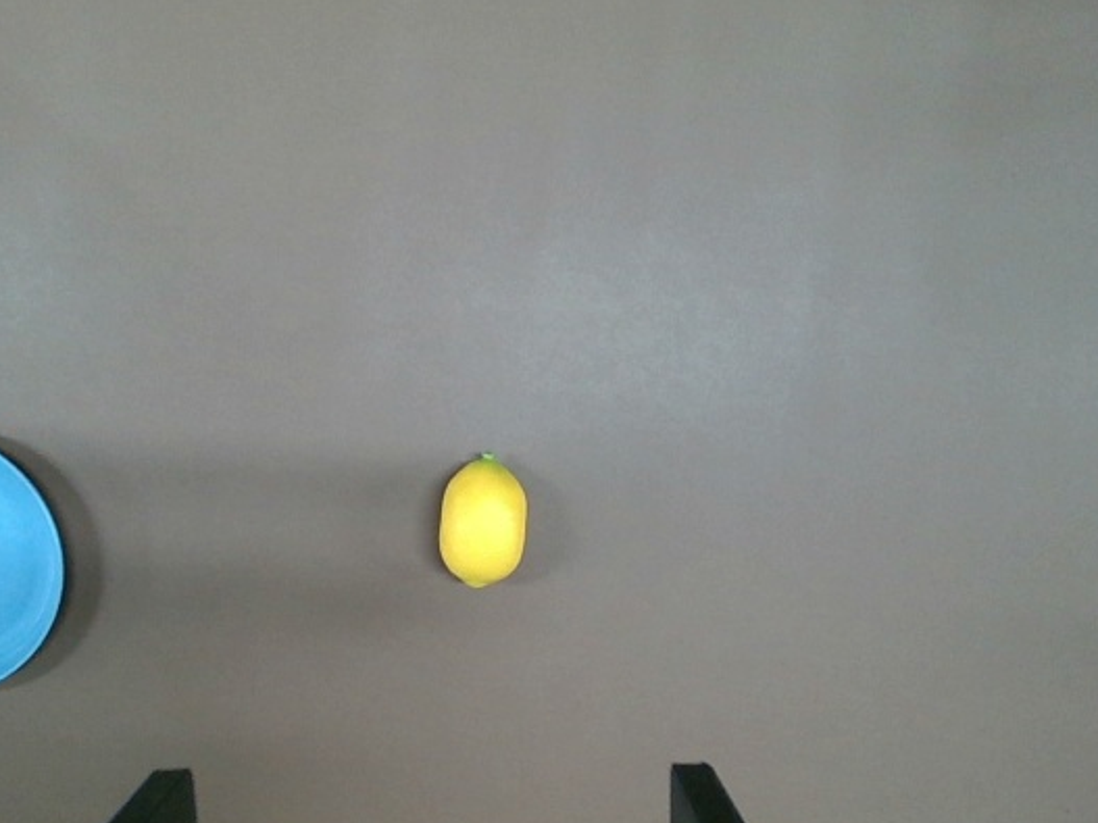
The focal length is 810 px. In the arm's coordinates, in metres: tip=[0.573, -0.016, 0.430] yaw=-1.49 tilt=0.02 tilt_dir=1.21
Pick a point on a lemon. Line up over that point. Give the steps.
Lemon: pixel (480, 540)
Where the gripper would land: (478, 512)
Offset right in the image ≈ 0.001 m
Offset up in the image ≈ -0.019 m
Image right, in the arm's axes = (cos(yaw), sin(yaw)) = (cos(-1.49), sin(-1.49)) = (0.081, -0.997)
Image up, in the arm's axes = (-sin(yaw), cos(yaw)) = (0.997, 0.081)
Move = offset right · image right + offset up · image up = 0.001 · (0.081, -0.997) + (-0.019) · (0.997, 0.081) = (-0.019, -0.003) m
New position = tip + move = (0.573, -0.016) + (-0.019, -0.003) = (0.554, -0.019) m
Distance to move = √((-0.019)² + (-0.003)²) = 0.019 m
Already lined up (within 0.02 m)? 0.019 < 0.02, so yes
